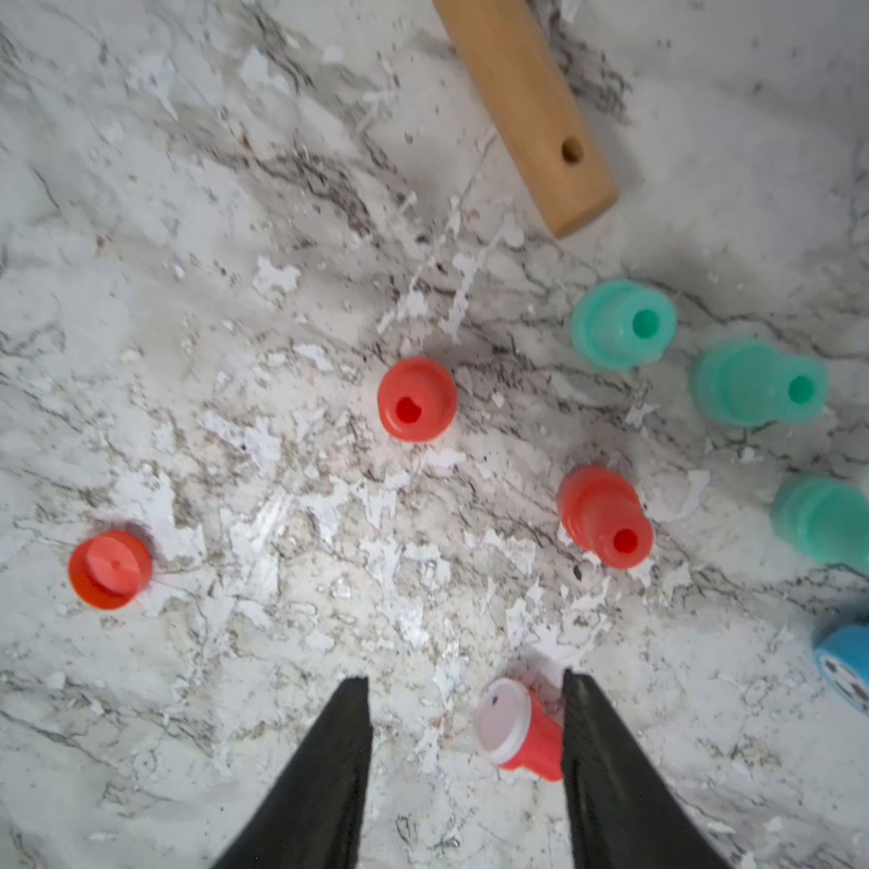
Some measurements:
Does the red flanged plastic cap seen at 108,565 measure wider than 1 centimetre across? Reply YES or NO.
YES
